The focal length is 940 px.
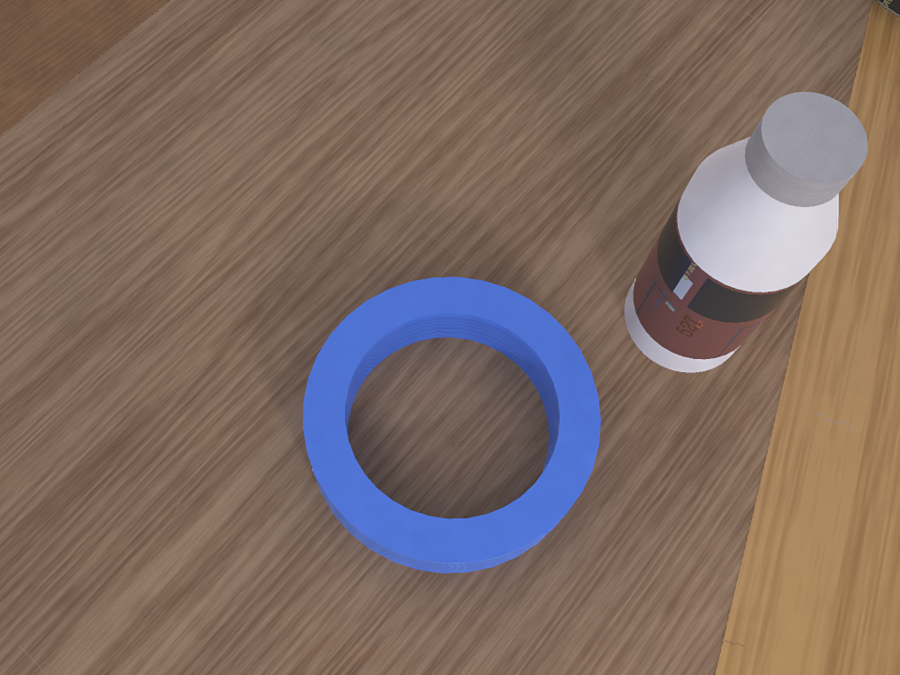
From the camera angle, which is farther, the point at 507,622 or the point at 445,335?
the point at 445,335

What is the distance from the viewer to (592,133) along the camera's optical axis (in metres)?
0.408

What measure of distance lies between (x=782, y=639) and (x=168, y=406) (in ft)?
0.780

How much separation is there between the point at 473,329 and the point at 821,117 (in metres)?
0.146

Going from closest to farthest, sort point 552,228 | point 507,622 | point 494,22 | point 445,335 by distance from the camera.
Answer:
point 507,622 < point 445,335 < point 552,228 < point 494,22

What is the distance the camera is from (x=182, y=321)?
36.4 cm

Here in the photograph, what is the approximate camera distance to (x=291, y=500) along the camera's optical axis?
34.0 cm

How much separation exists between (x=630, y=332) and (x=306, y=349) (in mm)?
127

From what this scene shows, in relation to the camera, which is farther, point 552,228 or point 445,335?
point 552,228

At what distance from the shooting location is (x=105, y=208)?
38.0 centimetres

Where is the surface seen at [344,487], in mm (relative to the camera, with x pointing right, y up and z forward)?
(-36, -51, 319)

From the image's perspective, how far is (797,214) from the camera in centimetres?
27.2

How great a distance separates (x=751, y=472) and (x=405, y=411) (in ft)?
0.435

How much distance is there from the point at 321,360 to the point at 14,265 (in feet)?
0.440

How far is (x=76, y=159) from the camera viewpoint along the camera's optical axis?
0.388 metres

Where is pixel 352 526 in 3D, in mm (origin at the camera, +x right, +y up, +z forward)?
(-33, -64, 318)

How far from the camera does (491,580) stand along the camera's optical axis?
1.095 ft

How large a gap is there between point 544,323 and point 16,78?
4.384 feet

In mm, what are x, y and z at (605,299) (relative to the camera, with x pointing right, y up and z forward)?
(62, 15, 378)

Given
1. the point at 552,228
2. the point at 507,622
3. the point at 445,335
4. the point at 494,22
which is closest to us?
the point at 507,622

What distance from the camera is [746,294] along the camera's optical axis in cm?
30.1

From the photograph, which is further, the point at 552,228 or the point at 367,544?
the point at 552,228

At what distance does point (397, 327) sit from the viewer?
13.51 inches
